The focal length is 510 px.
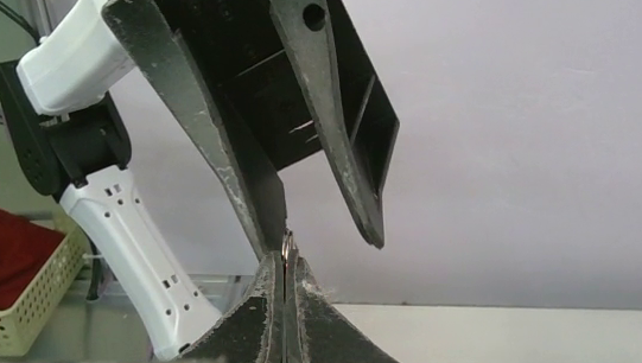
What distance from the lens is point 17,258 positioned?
2.611ft

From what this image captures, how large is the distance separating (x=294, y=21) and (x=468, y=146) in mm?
590

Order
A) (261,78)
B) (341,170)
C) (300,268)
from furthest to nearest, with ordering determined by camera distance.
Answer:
(261,78), (341,170), (300,268)

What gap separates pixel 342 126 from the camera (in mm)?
175

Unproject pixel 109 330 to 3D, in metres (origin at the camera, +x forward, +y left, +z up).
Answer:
(0.714, 0.307, -0.216)

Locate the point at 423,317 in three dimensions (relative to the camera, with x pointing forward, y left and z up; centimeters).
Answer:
(74.4, -14.7, -19.8)

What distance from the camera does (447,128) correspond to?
720 mm

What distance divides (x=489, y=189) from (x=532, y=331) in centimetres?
20.7

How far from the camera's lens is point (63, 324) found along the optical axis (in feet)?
2.38

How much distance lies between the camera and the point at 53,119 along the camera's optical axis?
45.7 centimetres

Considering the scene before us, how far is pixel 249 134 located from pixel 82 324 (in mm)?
643

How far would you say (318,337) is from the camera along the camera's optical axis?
3.36 inches

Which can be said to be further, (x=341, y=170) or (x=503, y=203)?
(x=503, y=203)

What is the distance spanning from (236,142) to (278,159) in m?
0.05

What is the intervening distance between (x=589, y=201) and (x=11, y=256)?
89.3cm

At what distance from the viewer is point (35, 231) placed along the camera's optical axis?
2.745 feet

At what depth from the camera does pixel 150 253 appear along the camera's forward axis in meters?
0.48

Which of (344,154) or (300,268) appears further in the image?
(344,154)

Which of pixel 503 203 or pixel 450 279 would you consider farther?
pixel 450 279

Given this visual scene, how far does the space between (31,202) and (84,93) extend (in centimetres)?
57.6

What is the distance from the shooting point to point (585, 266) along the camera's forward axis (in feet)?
2.63

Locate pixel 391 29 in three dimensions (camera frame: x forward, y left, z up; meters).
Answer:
(0.668, -0.088, 0.193)

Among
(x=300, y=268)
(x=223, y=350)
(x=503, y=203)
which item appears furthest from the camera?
(x=503, y=203)
